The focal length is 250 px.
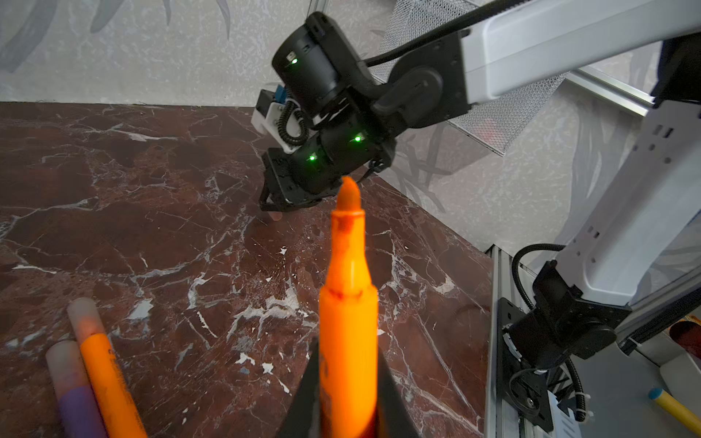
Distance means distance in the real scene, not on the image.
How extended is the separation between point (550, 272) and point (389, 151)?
27.7 cm

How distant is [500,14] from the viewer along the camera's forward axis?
18.4cm

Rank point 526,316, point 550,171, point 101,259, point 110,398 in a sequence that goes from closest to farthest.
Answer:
point 110,398
point 101,259
point 526,316
point 550,171

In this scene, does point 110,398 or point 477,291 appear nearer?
point 110,398

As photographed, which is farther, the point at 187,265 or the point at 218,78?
the point at 218,78

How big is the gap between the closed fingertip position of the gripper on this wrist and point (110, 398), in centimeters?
18.9

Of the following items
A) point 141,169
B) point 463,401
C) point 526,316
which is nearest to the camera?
point 463,401

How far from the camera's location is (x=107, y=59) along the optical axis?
416 millimetres

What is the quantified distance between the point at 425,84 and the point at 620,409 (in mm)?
562

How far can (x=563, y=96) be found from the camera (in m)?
0.506

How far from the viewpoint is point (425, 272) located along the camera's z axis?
0.443 metres

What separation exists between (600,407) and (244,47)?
941 millimetres

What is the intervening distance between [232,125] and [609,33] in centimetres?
57.6

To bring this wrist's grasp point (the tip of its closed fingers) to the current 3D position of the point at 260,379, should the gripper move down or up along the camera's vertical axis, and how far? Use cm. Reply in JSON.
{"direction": "down", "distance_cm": 8.6}

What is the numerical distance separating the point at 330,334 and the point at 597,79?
0.673 m

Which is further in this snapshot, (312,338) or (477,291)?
(477,291)

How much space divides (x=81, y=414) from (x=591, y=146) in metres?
0.803

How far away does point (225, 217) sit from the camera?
343 mm

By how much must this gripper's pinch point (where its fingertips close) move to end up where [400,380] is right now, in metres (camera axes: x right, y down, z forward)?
(0.058, 0.120, 0.182)

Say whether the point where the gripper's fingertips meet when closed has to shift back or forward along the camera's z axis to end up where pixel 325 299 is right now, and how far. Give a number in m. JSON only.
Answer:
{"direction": "back", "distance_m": 0.037}

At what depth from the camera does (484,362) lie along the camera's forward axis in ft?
1.140

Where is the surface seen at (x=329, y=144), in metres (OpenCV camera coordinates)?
(-0.020, -0.070, 0.251)

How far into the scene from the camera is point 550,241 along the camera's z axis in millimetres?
595

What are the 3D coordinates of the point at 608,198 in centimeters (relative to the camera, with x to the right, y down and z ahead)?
(28.0, -2.0, 26.5)

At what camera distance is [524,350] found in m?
0.356

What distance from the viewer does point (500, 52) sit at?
18.6cm

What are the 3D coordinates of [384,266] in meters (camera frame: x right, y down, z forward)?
(0.058, 0.075, 0.408)
